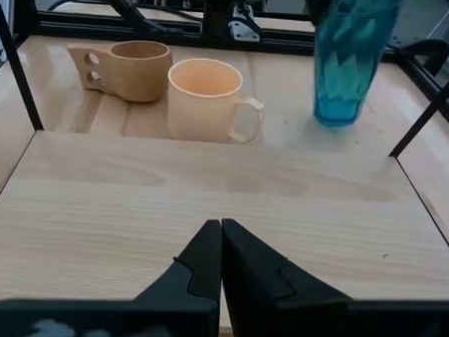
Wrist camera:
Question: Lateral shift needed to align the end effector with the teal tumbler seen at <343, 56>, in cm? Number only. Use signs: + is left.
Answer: -16.9

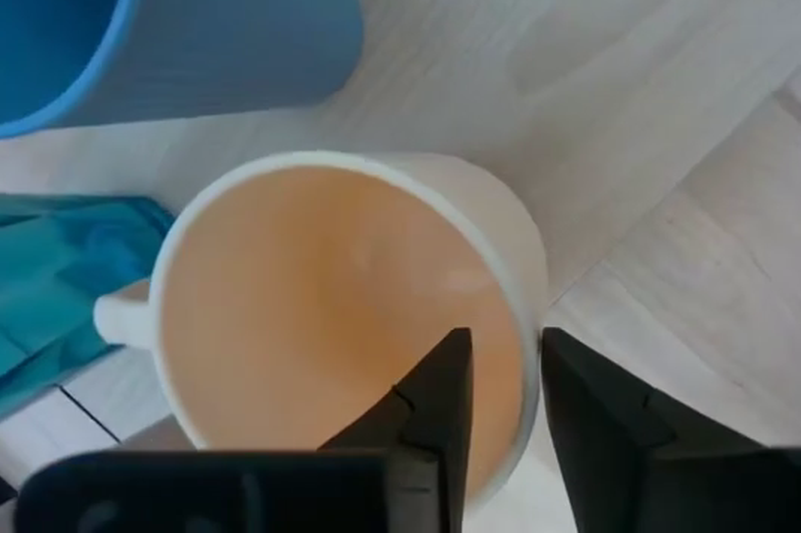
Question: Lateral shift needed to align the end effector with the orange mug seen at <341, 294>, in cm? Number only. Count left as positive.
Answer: 5.3

